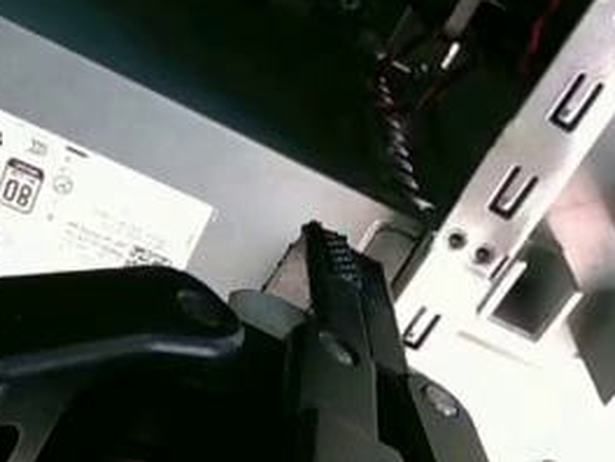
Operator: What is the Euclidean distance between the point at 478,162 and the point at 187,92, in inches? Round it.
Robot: 3in
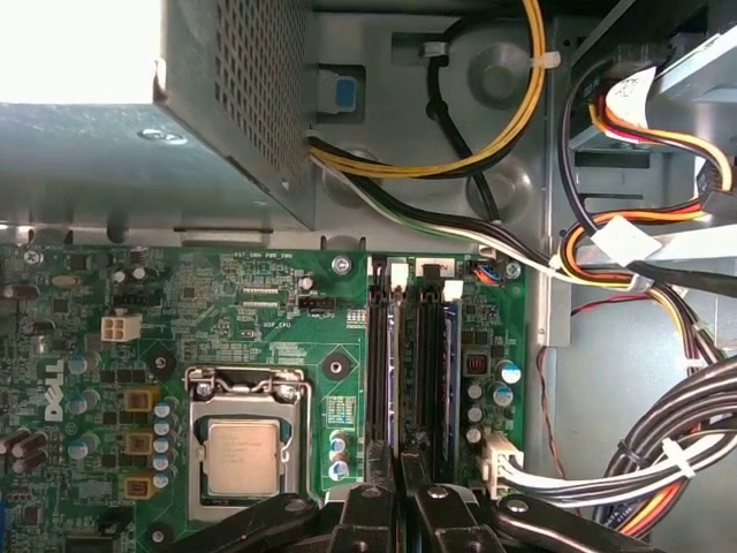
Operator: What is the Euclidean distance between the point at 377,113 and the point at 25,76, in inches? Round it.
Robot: 7in
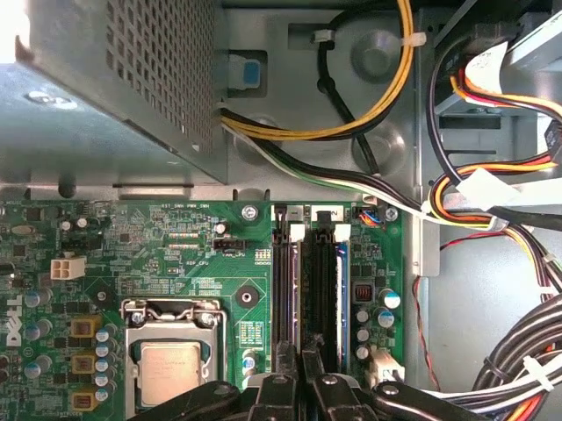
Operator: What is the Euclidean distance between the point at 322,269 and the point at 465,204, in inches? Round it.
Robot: 3in
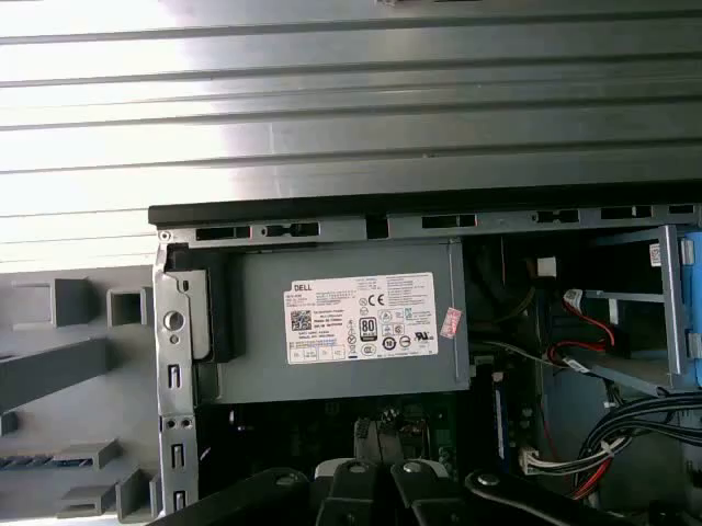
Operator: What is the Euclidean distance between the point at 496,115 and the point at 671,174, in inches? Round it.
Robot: 7in
